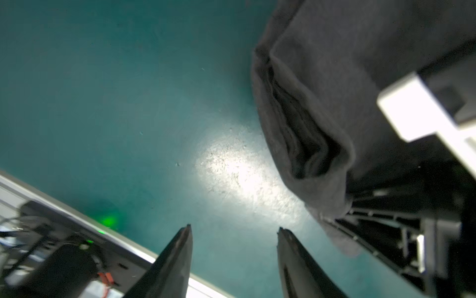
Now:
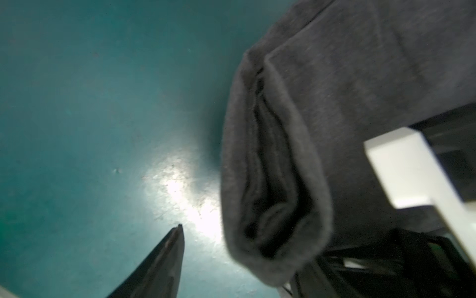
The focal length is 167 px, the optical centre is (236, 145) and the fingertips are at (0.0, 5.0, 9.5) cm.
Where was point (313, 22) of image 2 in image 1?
[302, 7]
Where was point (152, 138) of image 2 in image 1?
[193, 138]
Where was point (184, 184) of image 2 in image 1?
[222, 165]
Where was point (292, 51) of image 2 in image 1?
[289, 38]
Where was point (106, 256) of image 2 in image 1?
[185, 219]
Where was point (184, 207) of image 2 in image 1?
[226, 180]
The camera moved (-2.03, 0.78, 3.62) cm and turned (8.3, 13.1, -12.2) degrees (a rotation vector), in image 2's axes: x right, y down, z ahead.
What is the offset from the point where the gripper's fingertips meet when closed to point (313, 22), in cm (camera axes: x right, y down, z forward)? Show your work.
Match in image 1: (302, 7)
Lens distortion: small
Without the rotation = (302, 7) rotated by (-8.3, -13.1, 12.2) degrees = (278, 61)
Disparity in y = 61 - 22 = 39 px
Pixels from centre = 61 - 145 = -84 px
Depth = (focal length * move down - pixels from centre * move ahead) / disparity = (167 * 0.78 - (-84) * 3.62) / 39 = (130.26 - (-304.08)) / 39 = 434.34 / 39 = 11.1 cm
Right of the camera ≈ 5.1 cm
Down from the camera ≈ -7.7 cm
Offset = (right, down, depth) - fingertips = (5.1, -7.7, 11.1) - (0.0, 5.0, 9.5) = (5.1, -12.7, 1.6) cm
Between the fingers? no
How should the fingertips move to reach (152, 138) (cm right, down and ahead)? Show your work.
Match in image 1: (193, 138)
Lens distortion: small, but non-square pixels can throw off triangulation
Depth by eye ≈ 12.4 cm
Right of the camera = (x - centre x) * depth / focal length = (152 - 236) * 12.4 / 167 = -6.2 cm
Down from the camera = (y - centre y) * depth / focal length = (138 - 145) * 12.4 / 167 = -0.5 cm
Offset = (right, down, depth) - fingertips = (-6.2, -0.5, 12.4) - (0.0, 5.0, 9.5) = (-6.2, -5.5, 2.9) cm
Between the fingers? no
